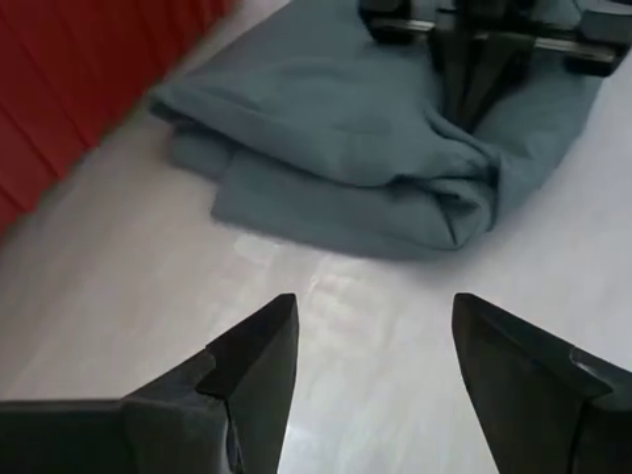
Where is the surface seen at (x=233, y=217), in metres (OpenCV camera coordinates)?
(-0.057, -0.013, 0.302)

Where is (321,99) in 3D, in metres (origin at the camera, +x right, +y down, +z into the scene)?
(0.004, -0.096, 0.298)

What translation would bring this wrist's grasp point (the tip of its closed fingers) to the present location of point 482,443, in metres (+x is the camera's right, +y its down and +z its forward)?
(0.072, 0.088, 0.108)

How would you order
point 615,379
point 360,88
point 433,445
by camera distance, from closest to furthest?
point 615,379
point 433,445
point 360,88

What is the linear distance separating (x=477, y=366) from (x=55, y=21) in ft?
0.959

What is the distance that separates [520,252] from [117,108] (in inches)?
12.26

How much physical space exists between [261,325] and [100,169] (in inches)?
11.58

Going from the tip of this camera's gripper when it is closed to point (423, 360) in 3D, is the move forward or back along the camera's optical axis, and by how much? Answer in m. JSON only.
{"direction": "forward", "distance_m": 0.134}

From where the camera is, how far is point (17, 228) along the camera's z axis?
0.973 feet

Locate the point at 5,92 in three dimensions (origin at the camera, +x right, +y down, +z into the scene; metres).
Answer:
(-0.171, -0.080, 0.242)

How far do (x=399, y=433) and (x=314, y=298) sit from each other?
0.300 feet

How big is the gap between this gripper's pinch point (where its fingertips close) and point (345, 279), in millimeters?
165

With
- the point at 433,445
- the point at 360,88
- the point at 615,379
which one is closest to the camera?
the point at 615,379

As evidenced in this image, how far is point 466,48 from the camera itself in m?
0.290

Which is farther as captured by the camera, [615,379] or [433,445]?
[433,445]

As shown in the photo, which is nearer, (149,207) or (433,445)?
(433,445)

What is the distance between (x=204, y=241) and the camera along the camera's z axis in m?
0.291

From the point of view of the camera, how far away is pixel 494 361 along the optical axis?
0.081 metres

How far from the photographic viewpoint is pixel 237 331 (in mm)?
84

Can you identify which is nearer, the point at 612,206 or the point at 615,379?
the point at 615,379

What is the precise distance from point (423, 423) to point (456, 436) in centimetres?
1.8

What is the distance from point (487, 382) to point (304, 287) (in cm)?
19.1

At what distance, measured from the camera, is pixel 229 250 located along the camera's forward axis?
0.287 m

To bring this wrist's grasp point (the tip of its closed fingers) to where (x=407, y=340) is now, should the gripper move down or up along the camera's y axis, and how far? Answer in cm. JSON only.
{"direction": "down", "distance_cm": 4.1}

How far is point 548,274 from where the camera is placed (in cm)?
27.2

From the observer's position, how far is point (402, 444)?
8.56 inches

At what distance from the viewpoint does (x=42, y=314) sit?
26.1cm
